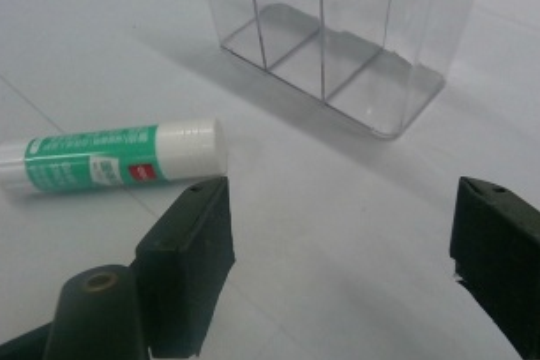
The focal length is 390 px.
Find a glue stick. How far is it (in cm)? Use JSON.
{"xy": [166, 152], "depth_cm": 16.4}
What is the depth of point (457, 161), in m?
0.182
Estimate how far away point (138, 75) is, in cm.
22.6
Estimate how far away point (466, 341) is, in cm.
13.8
